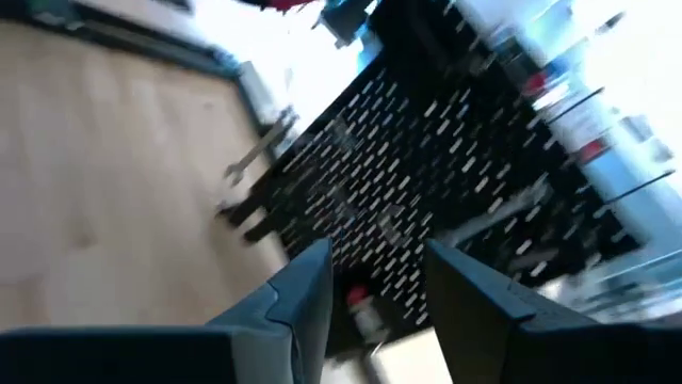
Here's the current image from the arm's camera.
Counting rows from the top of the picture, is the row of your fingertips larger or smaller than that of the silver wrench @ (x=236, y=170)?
larger
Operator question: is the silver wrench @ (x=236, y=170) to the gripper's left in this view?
yep
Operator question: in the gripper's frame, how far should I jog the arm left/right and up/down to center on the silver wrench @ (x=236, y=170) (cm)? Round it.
left 17 centimetres; down 9 centimetres
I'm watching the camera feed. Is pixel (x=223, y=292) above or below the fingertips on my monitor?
below
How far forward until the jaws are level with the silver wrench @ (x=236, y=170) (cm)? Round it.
38 centimetres
